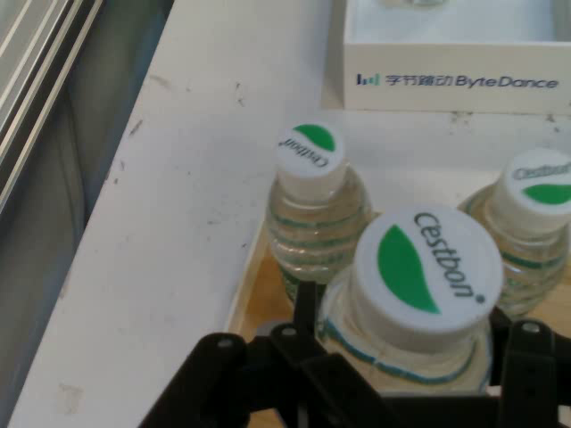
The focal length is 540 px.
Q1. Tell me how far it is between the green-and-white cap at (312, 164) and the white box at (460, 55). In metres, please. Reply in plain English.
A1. Straight-line distance, the green-and-white cap at (312, 164) to the white box at (460, 55): 0.228 m.

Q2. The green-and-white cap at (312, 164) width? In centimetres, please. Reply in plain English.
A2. The span of the green-and-white cap at (312, 164) from edge to edge is 2.9 cm.

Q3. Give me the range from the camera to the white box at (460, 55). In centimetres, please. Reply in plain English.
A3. The white box at (460, 55) has a depth from the camera of 39.9 cm.

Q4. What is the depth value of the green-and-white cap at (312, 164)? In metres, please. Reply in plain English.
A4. Measured from the camera, the green-and-white cap at (312, 164) is 0.228 m away.

